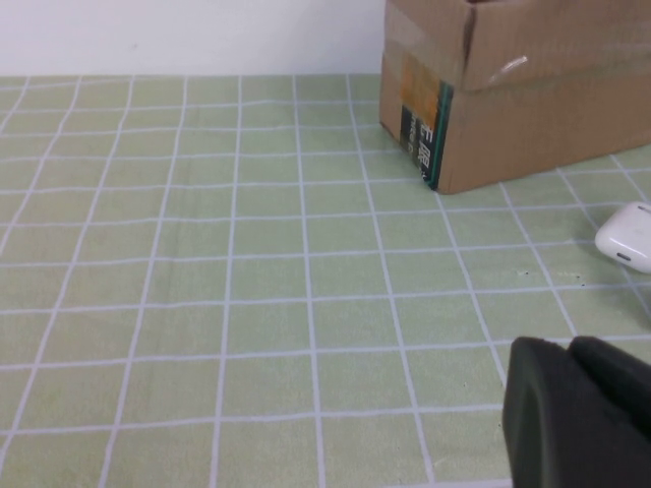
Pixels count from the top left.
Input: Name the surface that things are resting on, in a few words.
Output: A green surface with white grid lines
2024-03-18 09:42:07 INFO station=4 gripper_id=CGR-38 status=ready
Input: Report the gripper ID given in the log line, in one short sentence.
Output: The gripper ID is CGR-38.
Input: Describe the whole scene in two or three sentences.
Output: A pale green surface with a grid of white lines fills most of the view. A brown cardboard box with a dark and orange printed panel stands at the top right, and a rounded white object is partly visible at the right edge. Dark, smooth gripper parts show in the bottom right corner.
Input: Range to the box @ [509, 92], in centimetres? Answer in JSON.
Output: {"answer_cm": 40}
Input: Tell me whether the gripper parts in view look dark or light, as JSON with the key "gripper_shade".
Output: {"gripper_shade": "dark"}
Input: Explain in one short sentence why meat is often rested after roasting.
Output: Resting helps the meat hold on to its juices when it is cut.
